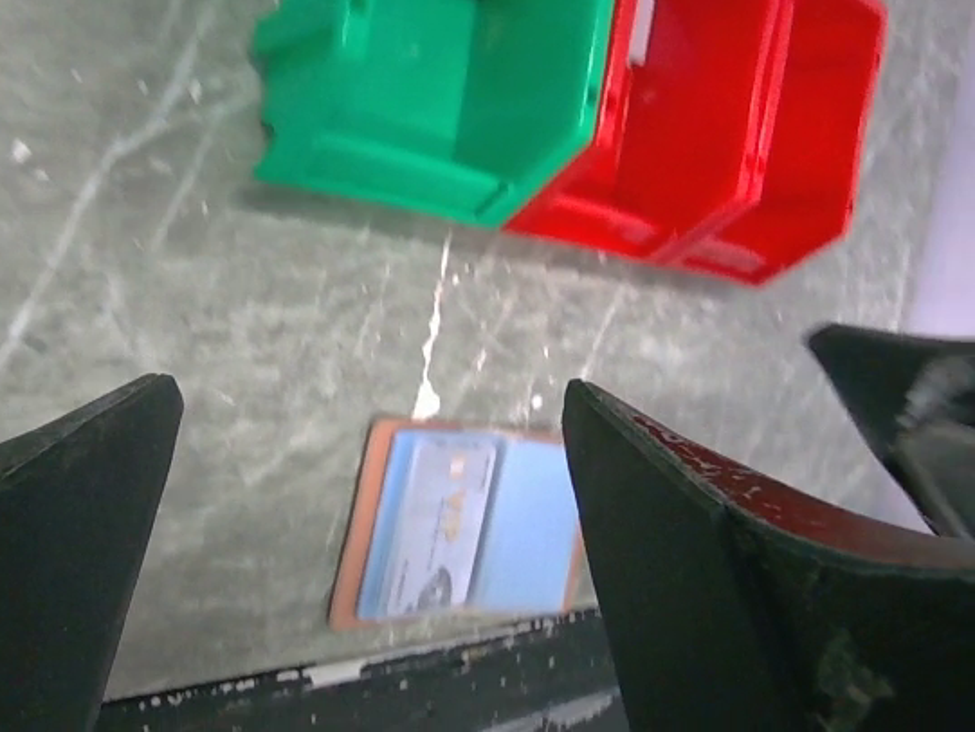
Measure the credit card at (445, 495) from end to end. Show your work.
Real size ≈ 9.4 cm
Opposite edges: (422, 612), (459, 432)
Apparent size = √((459 − 422)² + (612 − 432)²) = 184 px
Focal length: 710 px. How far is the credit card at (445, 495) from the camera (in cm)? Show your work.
Distance from the camera = focal length × real size / apparent size = 710 × 9.4 / 184 = 36.3 cm
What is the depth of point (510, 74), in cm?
31.6
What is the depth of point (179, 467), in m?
0.289
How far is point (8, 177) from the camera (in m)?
0.240
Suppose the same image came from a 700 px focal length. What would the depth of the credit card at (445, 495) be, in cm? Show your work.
Distance from the camera = focal length × real size / apparent size = 700 × 9.4 / 184 = 35.8 cm
